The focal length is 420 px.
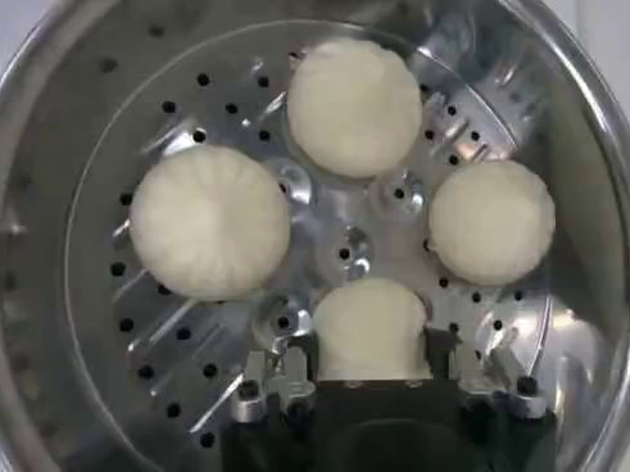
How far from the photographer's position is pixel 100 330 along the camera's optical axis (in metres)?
0.210

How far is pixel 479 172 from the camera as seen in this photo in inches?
9.00

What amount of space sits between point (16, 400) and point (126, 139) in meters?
0.133

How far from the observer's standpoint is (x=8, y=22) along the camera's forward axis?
0.376 meters

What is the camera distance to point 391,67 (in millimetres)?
212

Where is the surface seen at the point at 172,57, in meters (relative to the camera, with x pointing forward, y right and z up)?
(0.233, -0.076, 0.096)

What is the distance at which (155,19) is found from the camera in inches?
8.06

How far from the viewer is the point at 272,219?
0.671ft

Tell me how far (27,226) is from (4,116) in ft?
0.149

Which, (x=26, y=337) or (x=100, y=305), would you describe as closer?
(x=26, y=337)

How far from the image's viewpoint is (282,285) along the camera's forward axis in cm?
22.9

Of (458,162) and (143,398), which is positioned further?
(458,162)

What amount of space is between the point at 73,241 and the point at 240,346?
0.095 meters

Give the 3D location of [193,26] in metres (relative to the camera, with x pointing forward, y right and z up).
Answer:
(0.226, -0.063, 0.110)

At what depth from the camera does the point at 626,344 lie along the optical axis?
19.0cm

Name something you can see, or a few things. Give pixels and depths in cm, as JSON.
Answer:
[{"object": "perforated tray", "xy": [185, 371], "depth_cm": 21.4}]

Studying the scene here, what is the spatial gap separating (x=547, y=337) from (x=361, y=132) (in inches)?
6.60

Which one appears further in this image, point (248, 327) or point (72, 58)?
point (248, 327)
